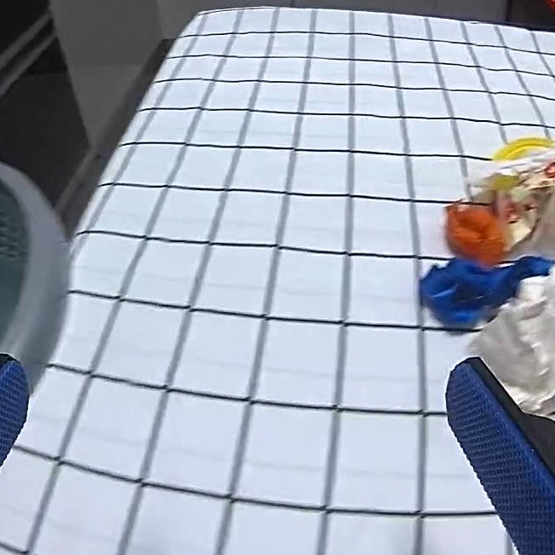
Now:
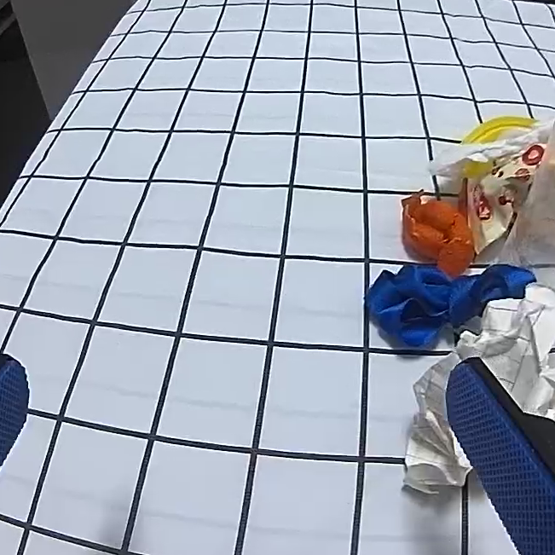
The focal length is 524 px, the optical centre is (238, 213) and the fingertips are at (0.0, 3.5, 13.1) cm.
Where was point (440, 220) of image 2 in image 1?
[477, 223]
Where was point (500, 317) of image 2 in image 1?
[531, 289]
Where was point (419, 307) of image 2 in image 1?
[465, 291]
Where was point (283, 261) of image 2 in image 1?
[348, 257]
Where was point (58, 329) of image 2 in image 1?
[158, 314]
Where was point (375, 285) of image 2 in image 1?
[427, 275]
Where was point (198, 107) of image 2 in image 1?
[260, 126]
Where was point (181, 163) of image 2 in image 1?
[251, 174]
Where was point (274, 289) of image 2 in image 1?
[343, 280]
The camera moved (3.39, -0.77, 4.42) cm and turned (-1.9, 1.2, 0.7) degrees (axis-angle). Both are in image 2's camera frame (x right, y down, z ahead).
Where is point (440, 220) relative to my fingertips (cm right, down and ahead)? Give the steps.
In image 1: (477, 223)
Lens distortion: too large to triangulate
Estimated depth ≈ 22.2 cm
Right of the camera ≈ 9.0 cm
Down from the camera ≈ 0.3 cm
Offset = (right, down, depth) - fingertips = (9.0, 0.3, 22.2) - (0.0, 3.5, 13.1) = (9.0, -3.2, 9.1) cm
Would closing now pinch that exact spot? no
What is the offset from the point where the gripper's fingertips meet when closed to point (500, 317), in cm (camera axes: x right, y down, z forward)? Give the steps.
In image 1: (531, 289)
Lens distortion: significant, but it mostly cancels in the depth
With the camera's turn undone = (531, 289) rotated by (1.9, -1.2, -0.7) degrees = (516, 267)
Shift in y = 267 - 317 = -50 px
Pixels from centre = 267 - 213 = 54 px
Depth = (focal length · move down - pixels from centre · move ahead) / shift = (524 · (-0.77) - 54 · 4.42) / (-50) = (-403.48 - 238.68) / (-50) = -642.16 / (-50) = 12.8 cm
Right of the camera ≈ 7.2 cm
Down from the camera ≈ 2.8 cm
Offset = (right, down, depth) - fingertips = (7.2, 2.8, 12.8) - (0.0, 3.5, 13.1) = (7.2, -0.7, -0.3) cm
Would closing now pinch that exact spot? no
